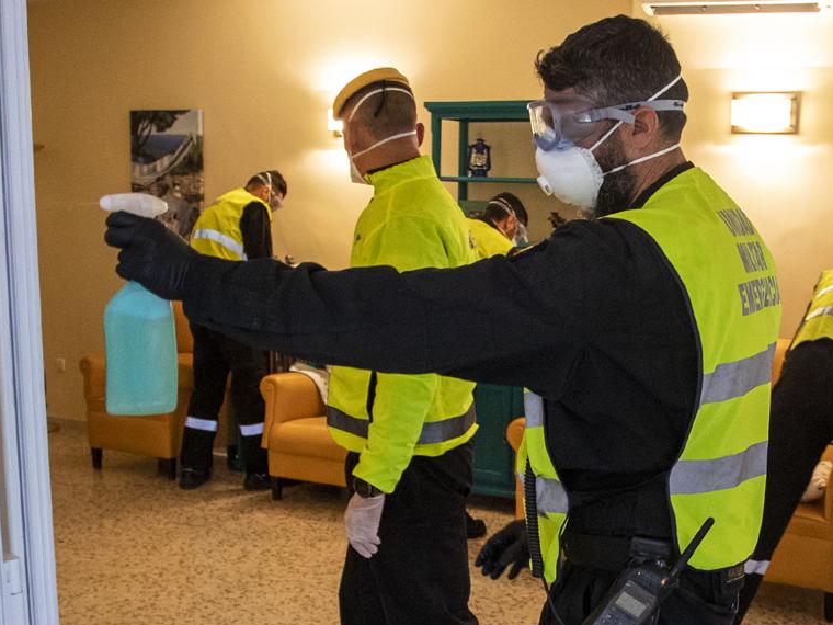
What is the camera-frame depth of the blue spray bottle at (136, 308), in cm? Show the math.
Opposite edges: (135, 192), (143, 416)
True size parallel to the image plane ≈ 27.3 cm
Size in the image = √((143 − 135)² + (416 − 192)²) = 224 px
Focal length ≈ 1050 px
Distance from the camera = focal length × true size ÷ size in the image = 1050 × 27.3 ÷ 224 = 128.0 cm
